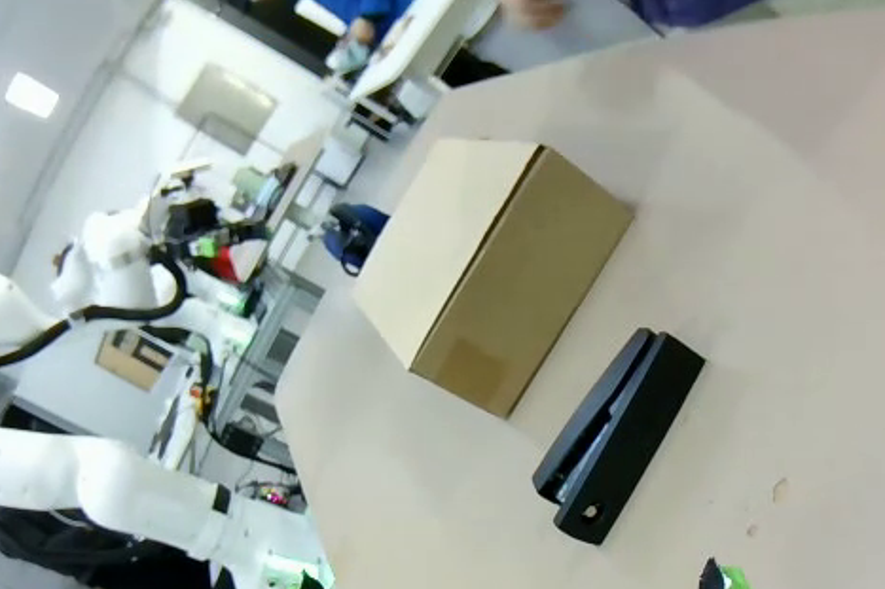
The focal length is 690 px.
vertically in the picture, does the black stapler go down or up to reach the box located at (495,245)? up
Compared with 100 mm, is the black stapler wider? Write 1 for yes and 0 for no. 0
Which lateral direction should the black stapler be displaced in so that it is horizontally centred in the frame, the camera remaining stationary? left
